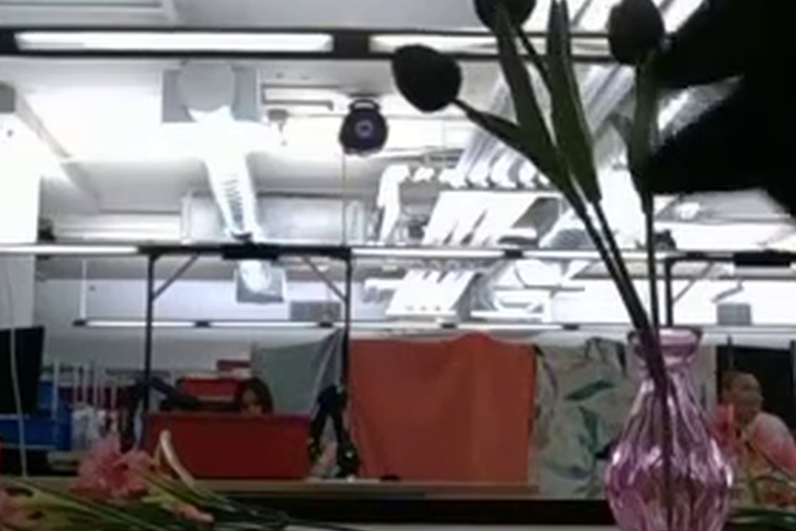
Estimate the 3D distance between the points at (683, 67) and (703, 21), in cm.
1.5
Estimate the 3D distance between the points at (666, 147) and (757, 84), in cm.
4.6
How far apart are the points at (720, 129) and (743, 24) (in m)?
0.054
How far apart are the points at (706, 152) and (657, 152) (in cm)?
1.5
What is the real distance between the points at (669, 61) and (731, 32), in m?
0.017
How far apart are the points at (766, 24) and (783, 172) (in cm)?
6.2
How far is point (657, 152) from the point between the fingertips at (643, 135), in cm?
2.3
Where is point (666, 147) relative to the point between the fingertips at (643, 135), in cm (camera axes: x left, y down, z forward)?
-1.5, -0.2, 2.1
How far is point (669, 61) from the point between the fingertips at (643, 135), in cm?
2.6
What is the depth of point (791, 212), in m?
0.361
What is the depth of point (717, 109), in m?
0.315
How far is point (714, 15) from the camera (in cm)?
26.4
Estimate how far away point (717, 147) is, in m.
0.305
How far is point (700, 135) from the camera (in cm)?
30.8
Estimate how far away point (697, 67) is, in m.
0.261
